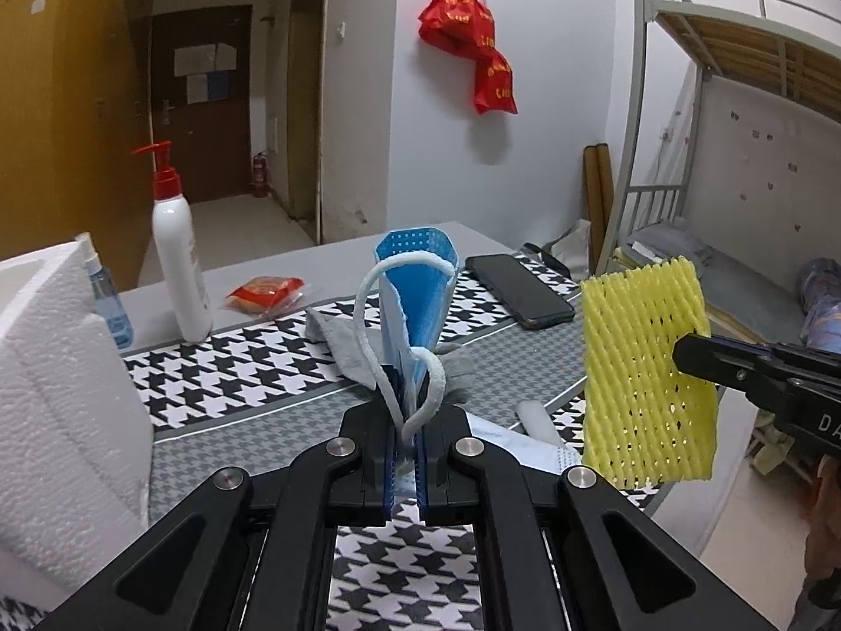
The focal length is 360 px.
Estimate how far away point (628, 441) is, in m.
0.14
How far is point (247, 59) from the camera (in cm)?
291.5
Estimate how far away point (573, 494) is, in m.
0.06
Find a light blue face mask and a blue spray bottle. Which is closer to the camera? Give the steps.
Light blue face mask: at (417, 263), depth: about 8.6 cm
Blue spray bottle: at (109, 308), depth: about 29.3 cm
Compare the depths: 8.6 < 29.3
Closer: light blue face mask
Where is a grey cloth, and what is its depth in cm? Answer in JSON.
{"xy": [332, 329], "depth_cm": 31.7}
